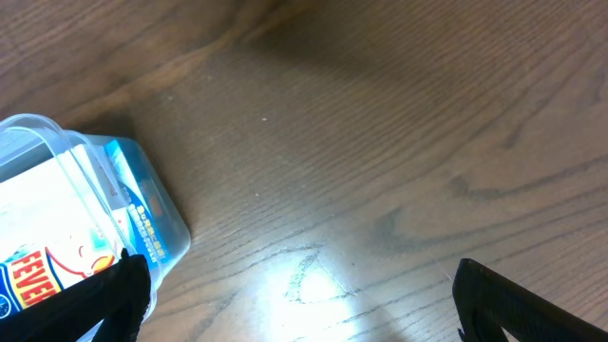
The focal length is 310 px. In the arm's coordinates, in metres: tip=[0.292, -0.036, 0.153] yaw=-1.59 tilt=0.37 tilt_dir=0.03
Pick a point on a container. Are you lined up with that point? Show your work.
Container: pixel (96, 198)
Where the gripper would land: (306, 198)
Gap right in the image: about -0.134 m
Gap up in the image: about 0.010 m
Image right, in the arm's axes = (cos(yaw), sin(yaw)) = (cos(-1.59), sin(-1.59)) = (-0.019, -1.000)
Image up, in the arm's axes = (-sin(yaw), cos(yaw)) = (1.000, -0.019)
Move = gap right * image right + gap up * image up = -0.134 * (-0.019, -1.000) + 0.010 * (1.000, -0.019) = (0.013, 0.134) m
Goal = tip + move = (0.292, -0.036) + (0.013, 0.134) = (0.305, 0.098) m
Distance to move = sqrt(0.013^2 + 0.134^2) = 0.135 m
Lined up (within 0.02 m)? 0.135 >= 0.02, so no
